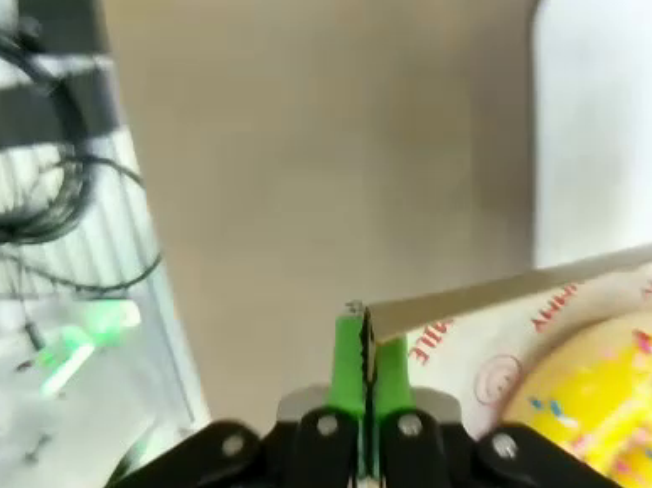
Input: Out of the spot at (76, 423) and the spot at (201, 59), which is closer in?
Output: spot at (201, 59)
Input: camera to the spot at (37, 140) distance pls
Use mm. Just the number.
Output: 526
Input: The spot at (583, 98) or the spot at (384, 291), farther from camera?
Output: spot at (384, 291)
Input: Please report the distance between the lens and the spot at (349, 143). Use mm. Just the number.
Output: 350
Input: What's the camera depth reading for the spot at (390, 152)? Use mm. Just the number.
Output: 349
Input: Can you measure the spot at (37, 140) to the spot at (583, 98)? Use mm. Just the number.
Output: 467
